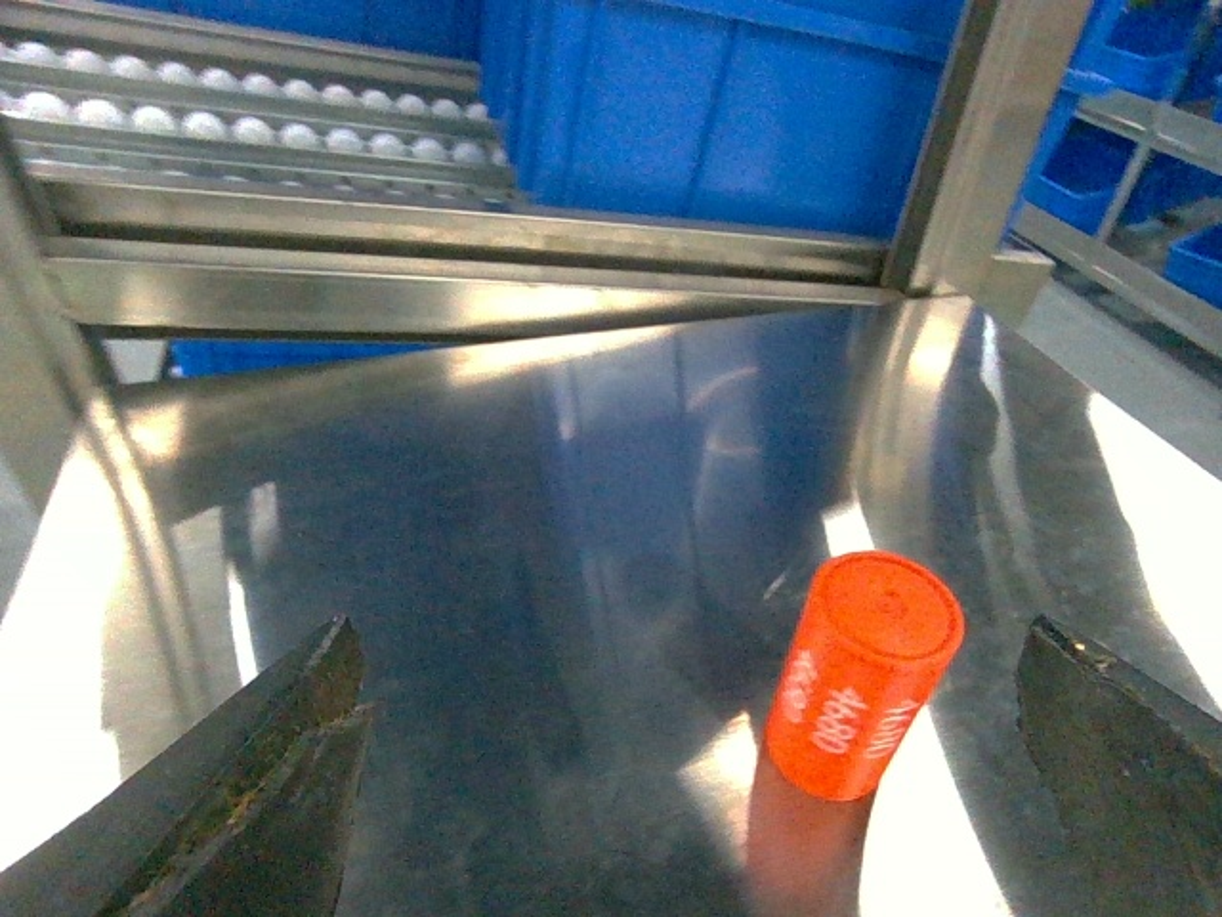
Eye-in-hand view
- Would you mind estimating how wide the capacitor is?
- 1.7 inches
